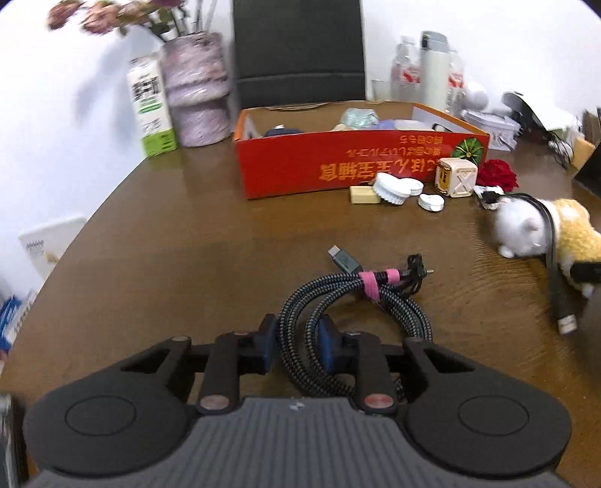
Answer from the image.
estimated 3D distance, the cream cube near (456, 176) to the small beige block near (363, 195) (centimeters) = 11.4
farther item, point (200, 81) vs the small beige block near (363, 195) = point (200, 81)
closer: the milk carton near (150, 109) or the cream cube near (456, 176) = cream cube
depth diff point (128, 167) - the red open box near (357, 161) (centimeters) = 32.6
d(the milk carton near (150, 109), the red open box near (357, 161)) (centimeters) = 44.1
